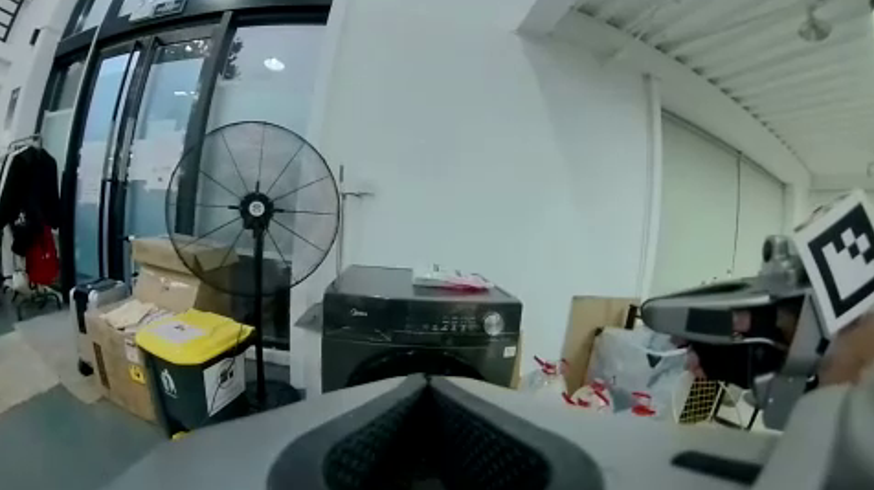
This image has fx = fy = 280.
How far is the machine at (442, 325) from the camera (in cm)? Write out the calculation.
Real size ≈ 60.6 cm
Endpoints: (318, 328), (520, 324)
Size in the image = √((520 - 318)² + (328 - 324)²) = 202 px
Distance from the camera = focal length · real size / size in the image = 280 · 60.6 / 202 = 84.0 cm
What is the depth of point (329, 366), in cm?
76.2
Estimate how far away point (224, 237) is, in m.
1.440
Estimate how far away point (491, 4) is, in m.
1.498
